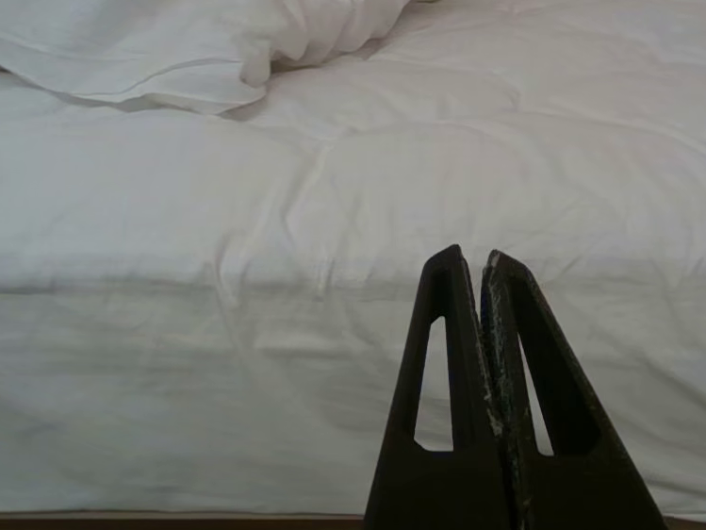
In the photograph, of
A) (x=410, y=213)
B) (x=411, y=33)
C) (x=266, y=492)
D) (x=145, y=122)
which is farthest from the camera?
(x=411, y=33)

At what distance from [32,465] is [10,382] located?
7.9cm

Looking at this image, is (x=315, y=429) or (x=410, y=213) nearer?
(x=410, y=213)

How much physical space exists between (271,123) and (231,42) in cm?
7.6

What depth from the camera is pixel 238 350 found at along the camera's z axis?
0.427 metres

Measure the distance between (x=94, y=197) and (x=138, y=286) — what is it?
0.254 feet

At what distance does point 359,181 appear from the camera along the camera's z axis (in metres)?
0.434

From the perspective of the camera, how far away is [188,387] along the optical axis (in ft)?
1.473

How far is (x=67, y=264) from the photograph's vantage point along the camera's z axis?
43.1 centimetres

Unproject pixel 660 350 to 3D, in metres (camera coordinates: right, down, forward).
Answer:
(0.202, 0.056, 0.377)

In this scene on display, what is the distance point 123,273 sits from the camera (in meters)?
0.424

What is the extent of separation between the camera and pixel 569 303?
378mm

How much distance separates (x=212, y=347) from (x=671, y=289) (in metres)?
0.307

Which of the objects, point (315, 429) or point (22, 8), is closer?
point (315, 429)

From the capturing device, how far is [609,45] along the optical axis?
0.630 m

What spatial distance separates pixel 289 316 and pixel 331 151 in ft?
0.443

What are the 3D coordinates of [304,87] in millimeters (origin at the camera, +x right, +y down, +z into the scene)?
(-41, -158, 565)

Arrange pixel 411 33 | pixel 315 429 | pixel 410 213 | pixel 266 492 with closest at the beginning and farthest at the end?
1. pixel 410 213
2. pixel 315 429
3. pixel 266 492
4. pixel 411 33

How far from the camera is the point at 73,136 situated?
514 millimetres

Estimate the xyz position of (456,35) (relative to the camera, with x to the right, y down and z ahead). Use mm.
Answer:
(116, -255, 685)

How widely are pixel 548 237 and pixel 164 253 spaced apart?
0.250 metres

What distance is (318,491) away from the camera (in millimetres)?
474

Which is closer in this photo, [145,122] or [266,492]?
[266,492]
